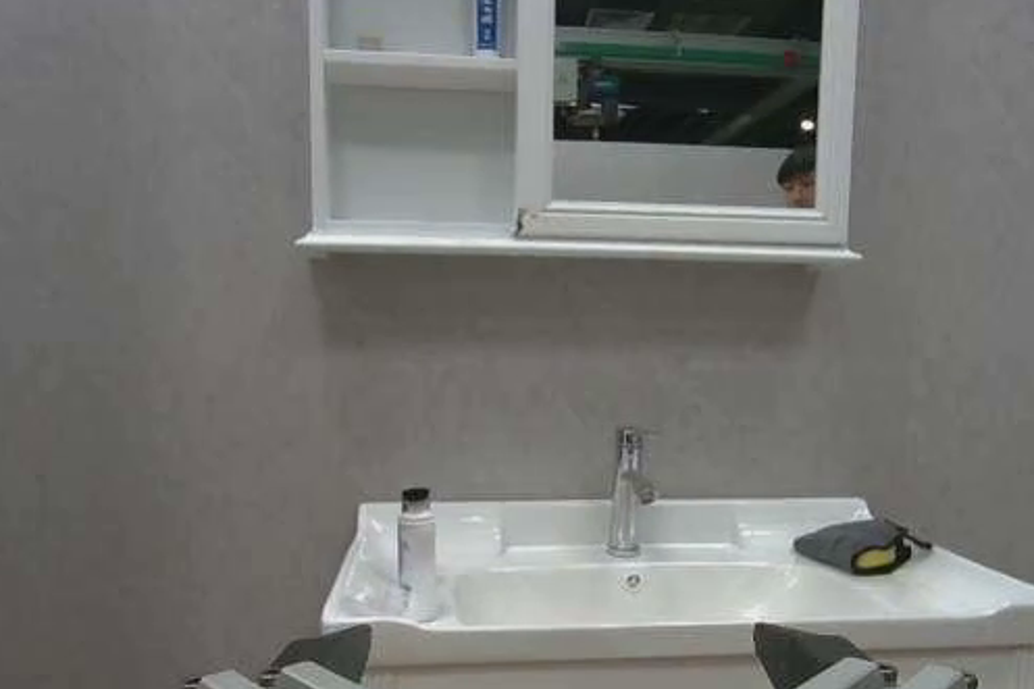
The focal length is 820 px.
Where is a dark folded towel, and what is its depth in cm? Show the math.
Location: (851, 546)
Endpoints: (801, 557), (922, 539)
Span in pixels = sqrt((922 - 801)**2 + (557 - 539)**2) = 122 px
Real span ~ 16.8 cm
Distance from the camera = focal length * real span / span in pixels = 820 * 16.8 / 122 = 112.9 cm
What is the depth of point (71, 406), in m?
1.19
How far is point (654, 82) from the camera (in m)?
1.14
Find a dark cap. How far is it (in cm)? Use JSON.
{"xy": [417, 496], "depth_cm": 89.8}
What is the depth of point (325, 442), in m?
1.23
